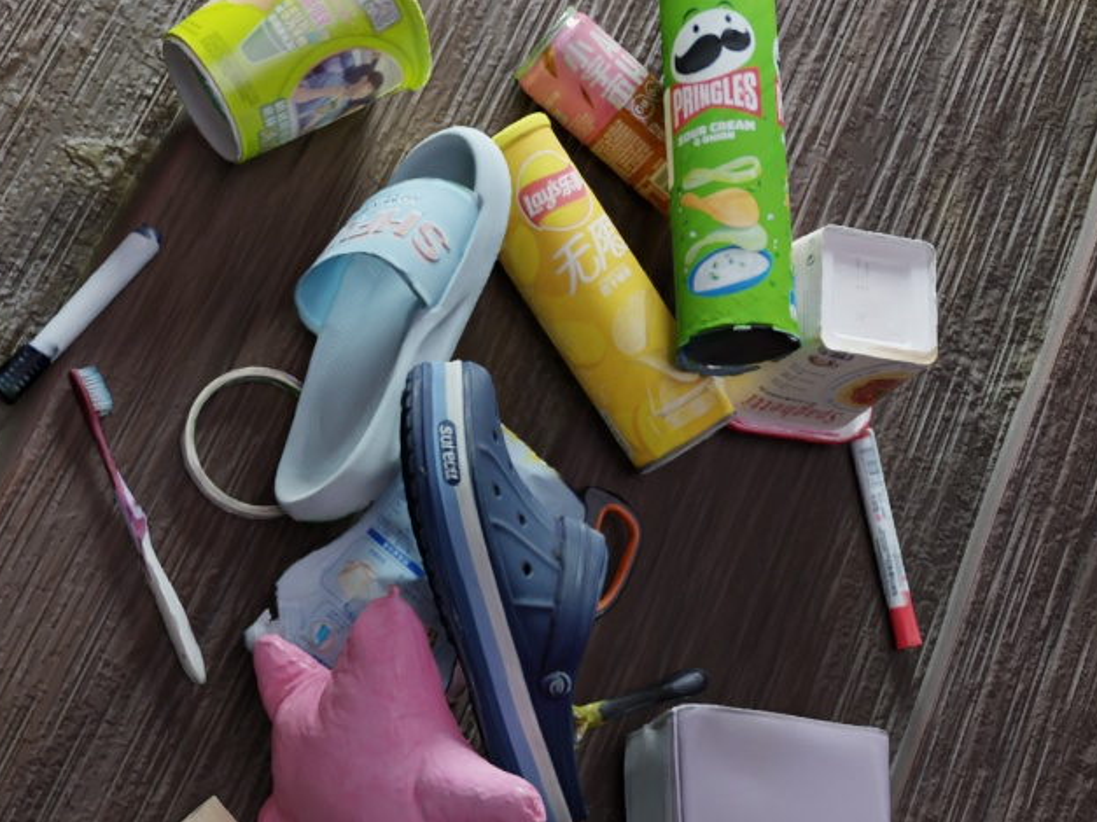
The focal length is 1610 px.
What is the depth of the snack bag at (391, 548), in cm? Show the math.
Edges: (527, 446), (326, 664)
Actual span across the view ≈ 16.1 cm
Apparent span = √((527 - 326)² + (664 - 446)²) = 297 px
Distance = focal length × actual span / apparent span = 1610 × 16.1 / 297 = 87.3 cm
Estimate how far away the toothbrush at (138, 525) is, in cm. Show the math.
Edges: (82, 367), (200, 685)
Actual span across the view ≈ 18.6 cm
Apparent span = √((200 - 82)² + (685 - 367)²) = 339 px
Distance = focal length × actual span / apparent span = 1610 × 18.6 / 339 = 88.3 cm
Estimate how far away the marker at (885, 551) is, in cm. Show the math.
Edges: (860, 431), (909, 649)
Actual span across the view ≈ 14.2 cm
Apparent span = √((909 - 860)² + (649 - 431)²) = 223 px
Distance = focal length × actual span / apparent span = 1610 × 14.2 / 223 = 102.5 cm
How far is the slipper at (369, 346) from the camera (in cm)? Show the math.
Edges: (467, 126), (285, 515)
Actual span across the view ≈ 23.6 cm
Apparent span = √((467 - 285)² + (515 - 126)²) = 429 px
Distance = focal length × actual span / apparent span = 1610 × 23.6 / 429 = 88.6 cm
